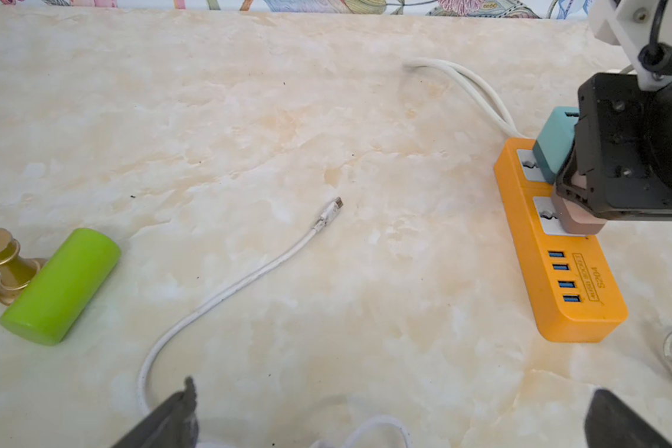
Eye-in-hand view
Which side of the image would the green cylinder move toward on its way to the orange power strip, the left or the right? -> right
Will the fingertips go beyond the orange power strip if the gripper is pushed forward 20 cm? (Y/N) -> Y
